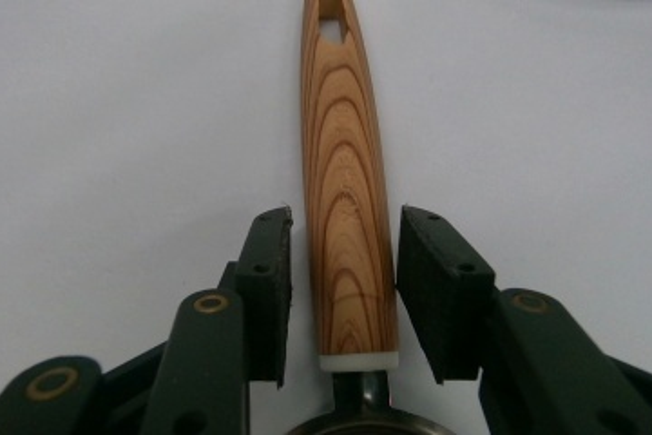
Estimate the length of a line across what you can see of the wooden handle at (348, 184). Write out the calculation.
Real size ≈ 1.9 cm
Opposite edges: (305, 187), (384, 182)
Size in the image = sqrt((384 - 305)^2 + (187 - 182)^2) = 79 px
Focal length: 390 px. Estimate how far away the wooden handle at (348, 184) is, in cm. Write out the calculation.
Distance from the camera = focal length * real size / size in the image = 390 * 1.9 / 79 = 9.4 cm
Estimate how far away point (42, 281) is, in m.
0.115
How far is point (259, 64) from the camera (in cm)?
13.2
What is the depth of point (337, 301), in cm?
8.6
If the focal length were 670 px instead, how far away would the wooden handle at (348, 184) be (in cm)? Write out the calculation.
Distance from the camera = focal length * real size / size in the image = 670 * 1.9 / 79 = 16.1 cm
